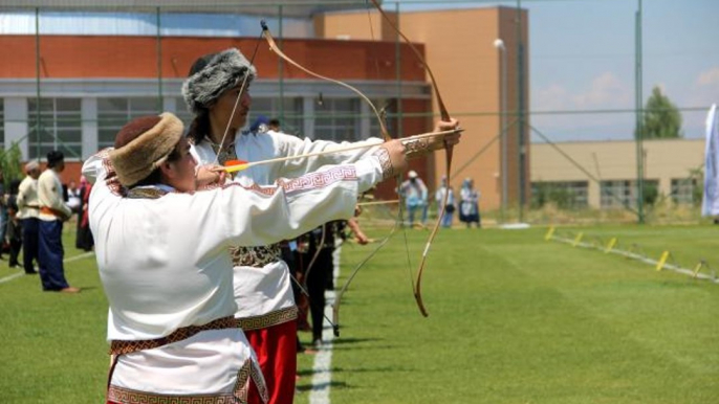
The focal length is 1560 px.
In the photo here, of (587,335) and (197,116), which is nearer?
(197,116)

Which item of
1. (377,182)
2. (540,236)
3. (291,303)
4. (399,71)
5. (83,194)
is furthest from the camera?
(399,71)

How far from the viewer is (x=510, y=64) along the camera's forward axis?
53.4 metres

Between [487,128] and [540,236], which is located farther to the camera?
[487,128]

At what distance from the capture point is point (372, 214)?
37.0 metres

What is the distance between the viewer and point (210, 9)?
4566 cm

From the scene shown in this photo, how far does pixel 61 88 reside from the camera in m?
42.2

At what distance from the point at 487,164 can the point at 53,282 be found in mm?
27855

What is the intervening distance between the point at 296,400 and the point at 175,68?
33806 millimetres

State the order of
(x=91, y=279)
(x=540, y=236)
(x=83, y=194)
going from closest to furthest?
(x=91, y=279) → (x=83, y=194) → (x=540, y=236)

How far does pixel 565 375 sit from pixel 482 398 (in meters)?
1.28

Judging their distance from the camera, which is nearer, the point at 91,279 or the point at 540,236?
the point at 91,279

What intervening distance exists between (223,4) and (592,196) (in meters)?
12.2

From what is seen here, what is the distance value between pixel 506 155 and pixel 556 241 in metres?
12.1

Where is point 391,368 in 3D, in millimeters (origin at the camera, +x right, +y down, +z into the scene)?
(246, 1288, 11992)

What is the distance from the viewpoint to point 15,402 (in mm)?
10555

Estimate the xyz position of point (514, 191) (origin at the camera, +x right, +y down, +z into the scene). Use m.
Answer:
(4.64, -0.33, 46.78)

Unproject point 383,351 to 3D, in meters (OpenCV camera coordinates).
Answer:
(0.20, 1.27, 13.21)

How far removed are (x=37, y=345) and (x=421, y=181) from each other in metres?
32.4

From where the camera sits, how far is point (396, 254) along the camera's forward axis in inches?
1172

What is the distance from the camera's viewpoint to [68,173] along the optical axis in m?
41.8

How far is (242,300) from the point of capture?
634 cm

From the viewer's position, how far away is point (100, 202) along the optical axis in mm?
4988
